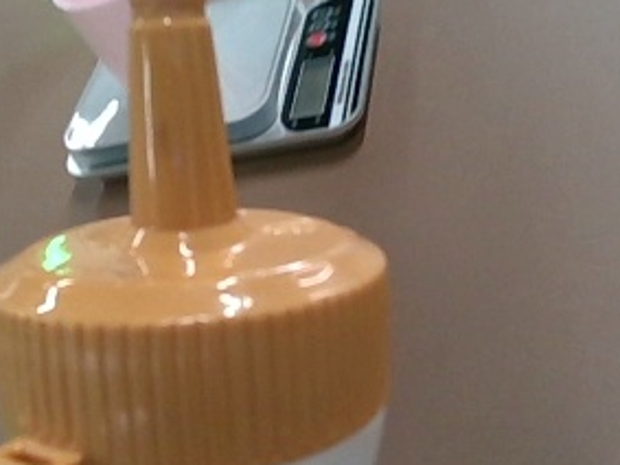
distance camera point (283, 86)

It's about 531 mm away.

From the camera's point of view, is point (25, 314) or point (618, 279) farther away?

Point (618, 279) sits farther back.

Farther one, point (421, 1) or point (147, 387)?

Point (421, 1), it's more distant.

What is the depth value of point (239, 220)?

Approximately 107 mm.

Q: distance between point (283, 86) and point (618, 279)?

I'd say 241 mm.

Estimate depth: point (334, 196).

484 mm, roughly.

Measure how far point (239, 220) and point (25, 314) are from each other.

Around 30 mm.

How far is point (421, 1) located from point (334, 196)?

Somewhere around 185 mm.

